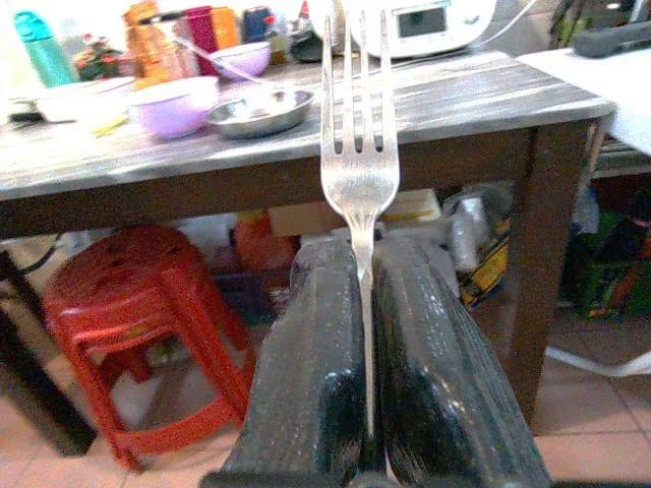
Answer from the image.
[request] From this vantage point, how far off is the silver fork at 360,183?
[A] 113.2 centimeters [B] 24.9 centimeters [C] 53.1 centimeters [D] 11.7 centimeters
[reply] [D]
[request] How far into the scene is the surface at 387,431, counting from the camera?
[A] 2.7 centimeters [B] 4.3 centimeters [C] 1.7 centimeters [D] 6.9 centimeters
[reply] [D]
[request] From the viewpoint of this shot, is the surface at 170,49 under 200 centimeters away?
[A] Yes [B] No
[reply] [A]
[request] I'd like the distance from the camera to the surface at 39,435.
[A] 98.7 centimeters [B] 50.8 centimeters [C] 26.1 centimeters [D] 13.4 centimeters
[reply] [A]
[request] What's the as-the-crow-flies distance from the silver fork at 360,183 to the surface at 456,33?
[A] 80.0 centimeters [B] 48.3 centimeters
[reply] [A]
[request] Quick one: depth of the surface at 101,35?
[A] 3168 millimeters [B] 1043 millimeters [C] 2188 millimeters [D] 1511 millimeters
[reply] [B]
